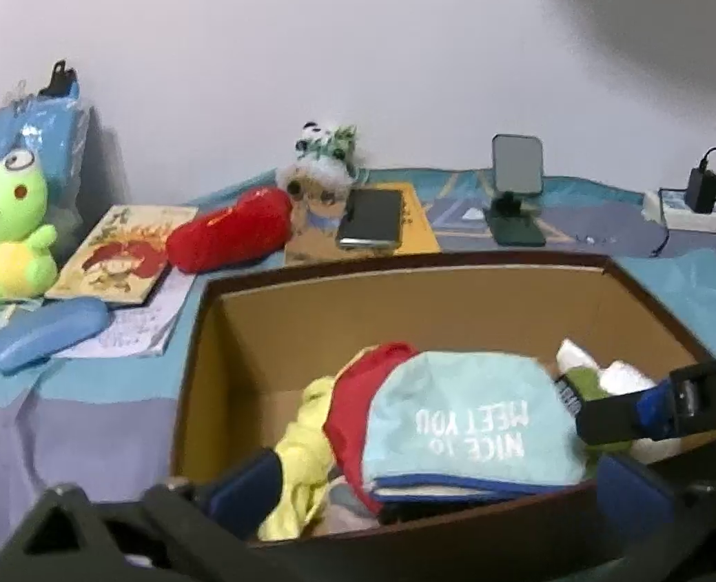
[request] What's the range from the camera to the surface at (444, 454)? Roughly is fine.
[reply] About 9 in from the camera.
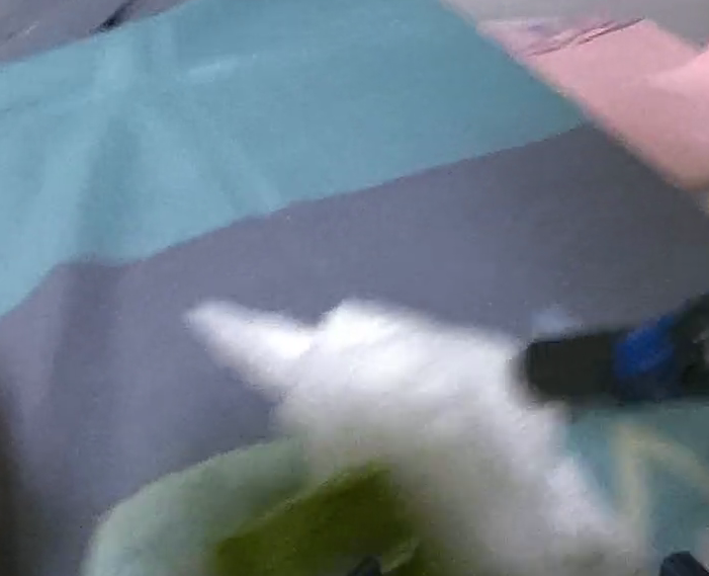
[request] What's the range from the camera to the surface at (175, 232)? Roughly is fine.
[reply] About 14 in from the camera.
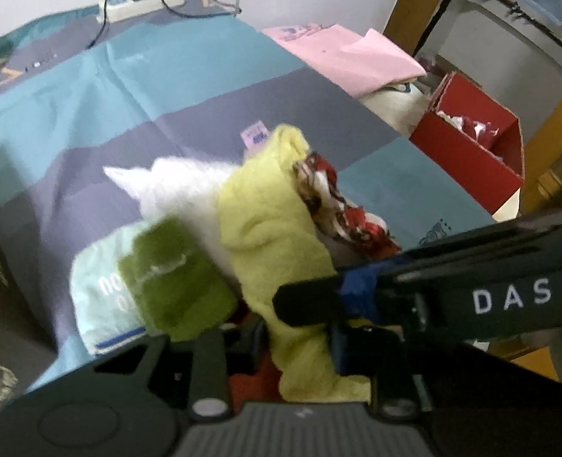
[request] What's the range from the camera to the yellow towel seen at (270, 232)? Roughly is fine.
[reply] About 5 in from the camera.
